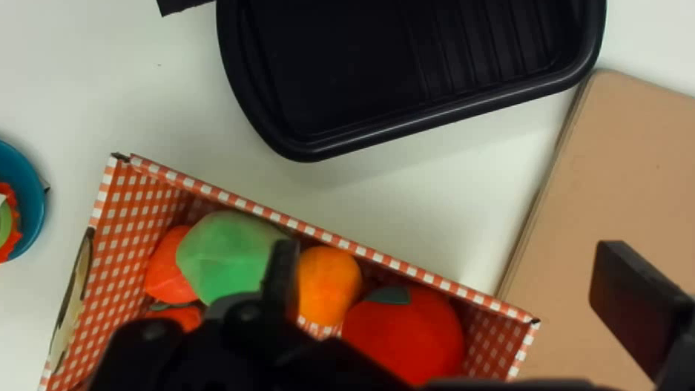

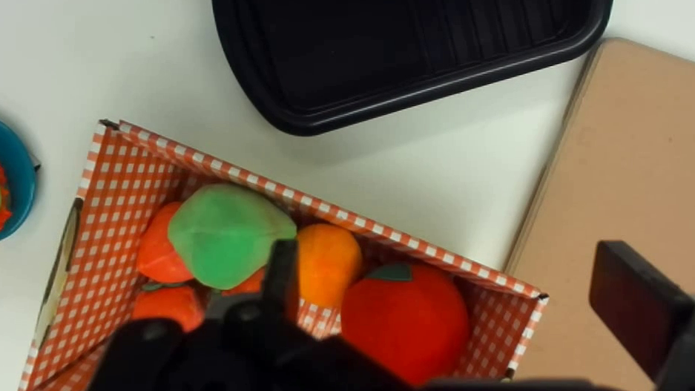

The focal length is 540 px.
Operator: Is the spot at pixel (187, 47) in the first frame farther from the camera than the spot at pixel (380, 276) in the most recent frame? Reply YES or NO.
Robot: YES
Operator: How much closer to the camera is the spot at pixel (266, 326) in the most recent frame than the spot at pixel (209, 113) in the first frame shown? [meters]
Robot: 0.291
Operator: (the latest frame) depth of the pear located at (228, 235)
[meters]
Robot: 0.303
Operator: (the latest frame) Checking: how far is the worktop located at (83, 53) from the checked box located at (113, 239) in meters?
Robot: 0.145
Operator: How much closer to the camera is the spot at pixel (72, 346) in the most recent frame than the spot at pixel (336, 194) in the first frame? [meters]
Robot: 0.065
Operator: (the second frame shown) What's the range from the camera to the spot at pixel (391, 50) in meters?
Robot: 0.380
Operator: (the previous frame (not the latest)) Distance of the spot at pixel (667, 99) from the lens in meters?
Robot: 0.382
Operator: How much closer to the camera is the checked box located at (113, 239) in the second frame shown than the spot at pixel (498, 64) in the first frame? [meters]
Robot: 0.052
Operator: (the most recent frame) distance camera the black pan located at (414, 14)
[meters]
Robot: 0.376
